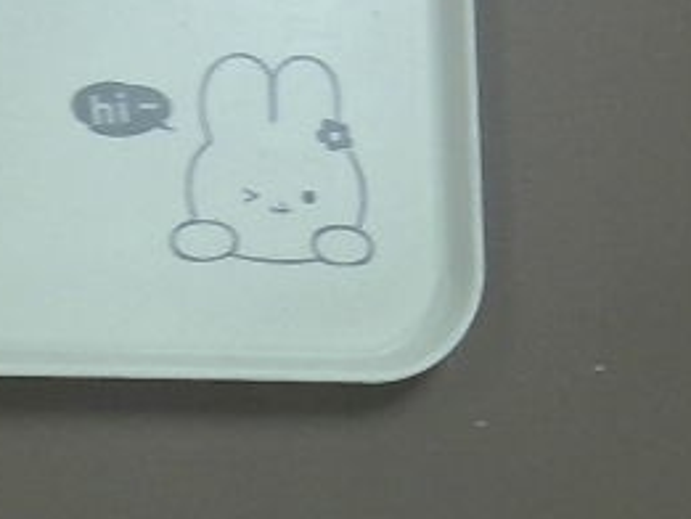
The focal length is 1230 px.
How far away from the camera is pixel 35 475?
0.316m

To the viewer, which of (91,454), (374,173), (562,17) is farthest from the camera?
(562,17)

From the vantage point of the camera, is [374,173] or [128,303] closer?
[128,303]

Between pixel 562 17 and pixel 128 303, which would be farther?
pixel 562 17

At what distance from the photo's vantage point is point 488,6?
0.400 metres

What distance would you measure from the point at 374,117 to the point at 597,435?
115 mm

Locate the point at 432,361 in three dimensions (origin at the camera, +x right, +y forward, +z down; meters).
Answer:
(0.024, 0.351, 0.029)

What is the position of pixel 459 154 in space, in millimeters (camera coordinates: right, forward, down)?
(33, 376, -30)

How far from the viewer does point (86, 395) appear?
0.327 metres

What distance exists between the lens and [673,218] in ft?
1.319

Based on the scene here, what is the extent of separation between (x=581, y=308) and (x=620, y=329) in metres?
0.014

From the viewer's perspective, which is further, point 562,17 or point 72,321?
point 562,17

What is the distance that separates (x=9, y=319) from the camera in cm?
32.3

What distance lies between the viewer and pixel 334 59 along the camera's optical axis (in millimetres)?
376

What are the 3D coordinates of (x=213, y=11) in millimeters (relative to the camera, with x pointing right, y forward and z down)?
(-39, 367, -72)

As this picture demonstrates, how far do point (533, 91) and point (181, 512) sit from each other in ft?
0.559

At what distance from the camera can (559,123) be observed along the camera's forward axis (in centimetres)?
39.7

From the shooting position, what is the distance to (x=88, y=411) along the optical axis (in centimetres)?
32.6

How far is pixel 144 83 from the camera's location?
0.354 meters

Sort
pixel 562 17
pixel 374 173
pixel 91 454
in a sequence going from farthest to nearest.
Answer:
pixel 562 17 → pixel 374 173 → pixel 91 454

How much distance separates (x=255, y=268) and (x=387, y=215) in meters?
0.044

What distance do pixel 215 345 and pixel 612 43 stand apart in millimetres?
164

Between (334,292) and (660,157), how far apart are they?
11.8cm
